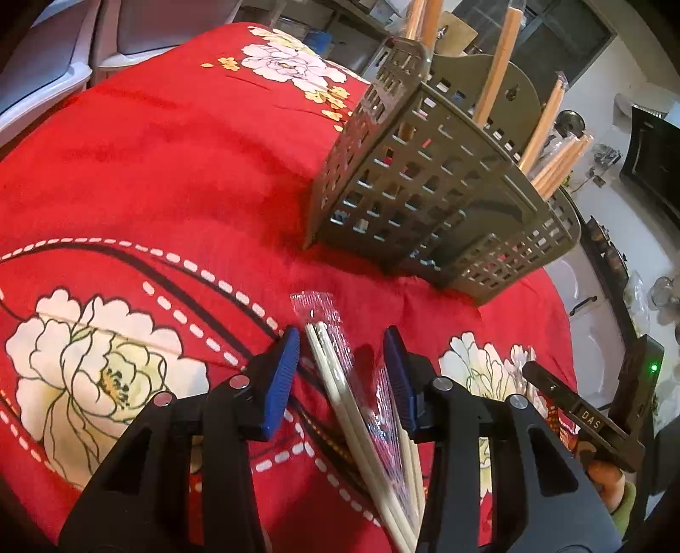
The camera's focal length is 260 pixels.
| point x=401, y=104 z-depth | 0.085 m. |
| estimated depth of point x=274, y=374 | 0.082 m. |
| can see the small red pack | No. |
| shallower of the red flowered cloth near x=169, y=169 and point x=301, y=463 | Point x=301, y=463. |
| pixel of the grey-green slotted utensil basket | x=429, y=187 |
